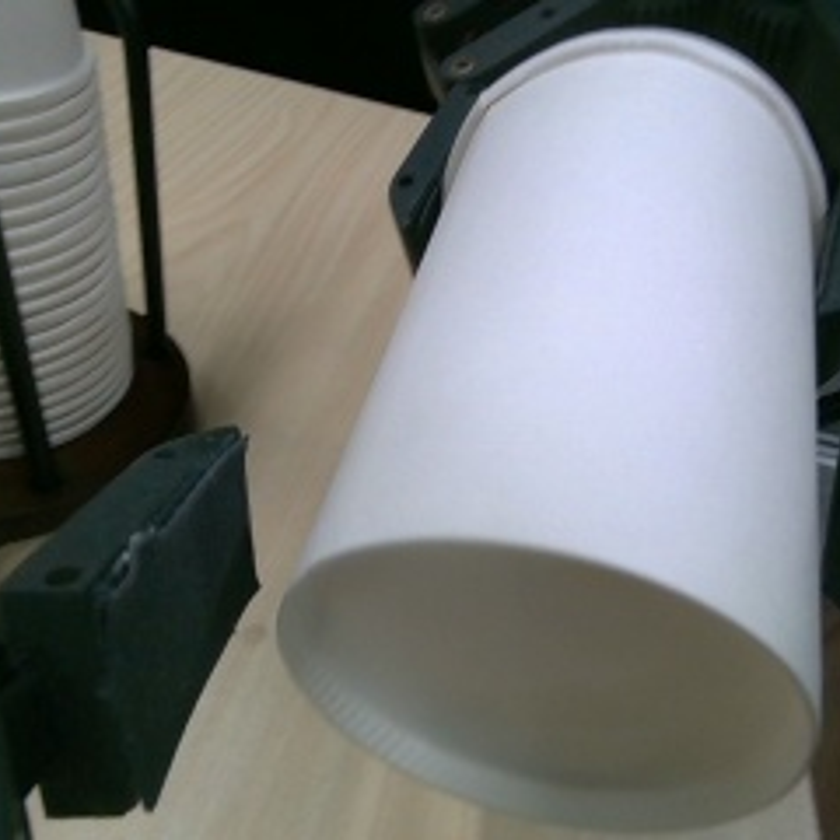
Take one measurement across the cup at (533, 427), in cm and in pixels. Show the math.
True size ≈ 5.2 cm
Opposite edges: (360, 426), (815, 430)
Size in pixels = √((815 - 360)² + (430 - 426)²) = 455 px
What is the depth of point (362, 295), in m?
0.33
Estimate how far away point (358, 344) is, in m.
0.30
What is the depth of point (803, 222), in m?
0.11
